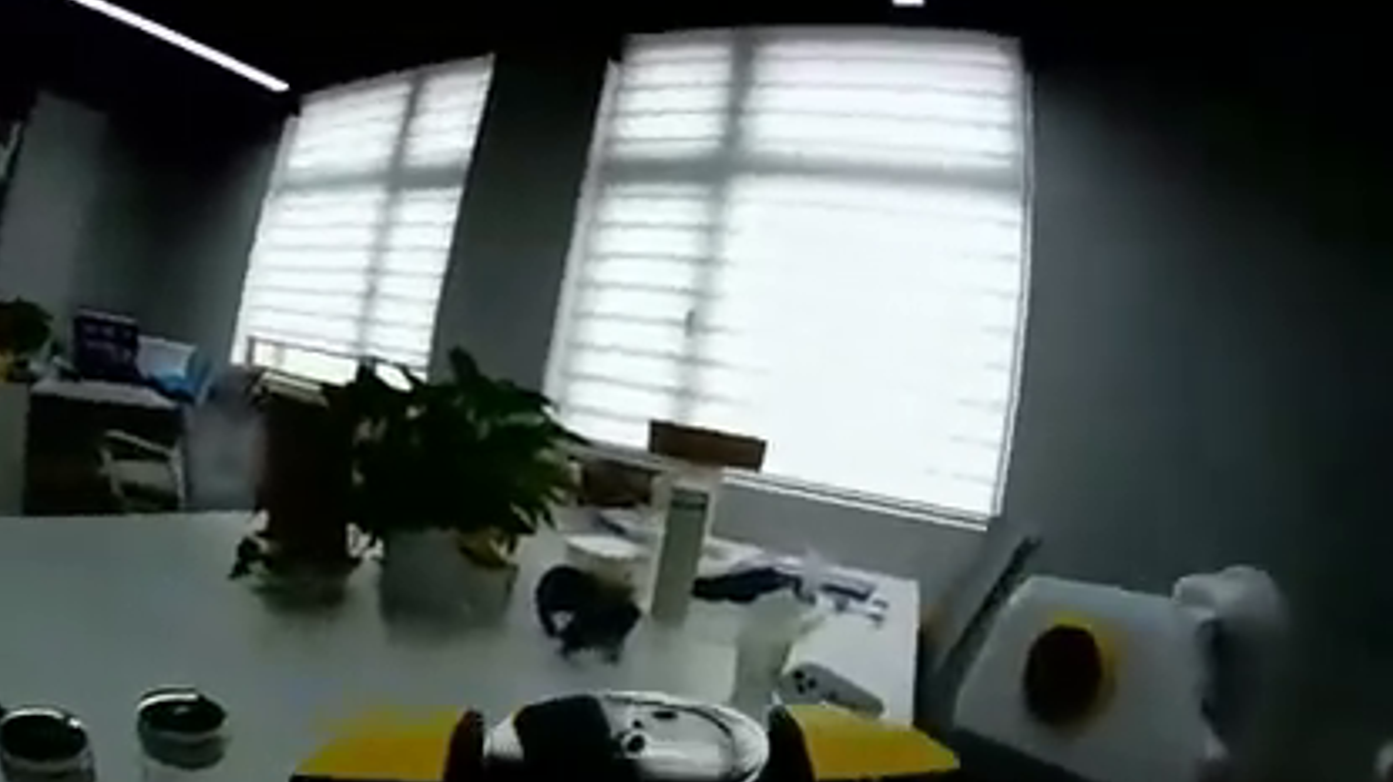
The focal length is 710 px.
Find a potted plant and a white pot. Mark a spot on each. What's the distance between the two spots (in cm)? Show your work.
Potted plant: at (458, 458), depth ~ 91.9 cm
White pot: at (427, 578), depth ~ 90.6 cm
Difference in the image plane ~ 17.0 cm
Depth difference = 91.9 - 90.6 = 1.3 cm
Distance = sqrt(difference in the image plane**2 + depth difference**2) = sqrt(17.0**2 + 1.3**2) = 17.0 cm
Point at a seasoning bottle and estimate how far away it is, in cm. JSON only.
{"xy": [182, 729], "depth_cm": 28.8}
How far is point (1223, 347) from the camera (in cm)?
161.2
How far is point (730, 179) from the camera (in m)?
2.533
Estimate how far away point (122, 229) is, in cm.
399.5
